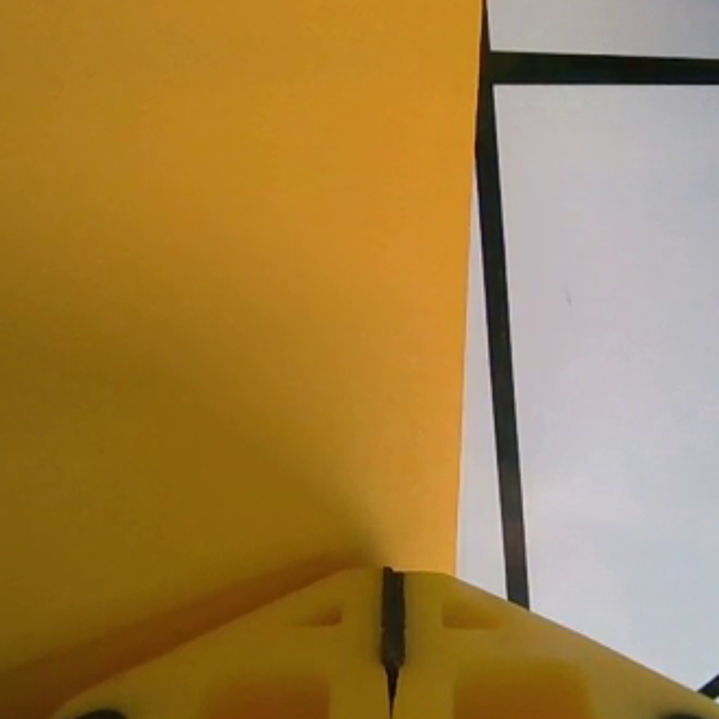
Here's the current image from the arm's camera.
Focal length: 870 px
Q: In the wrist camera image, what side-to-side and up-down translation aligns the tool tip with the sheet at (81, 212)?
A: 0.026 m left, 0.047 m up
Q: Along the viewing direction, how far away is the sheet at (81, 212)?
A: 0.071 m
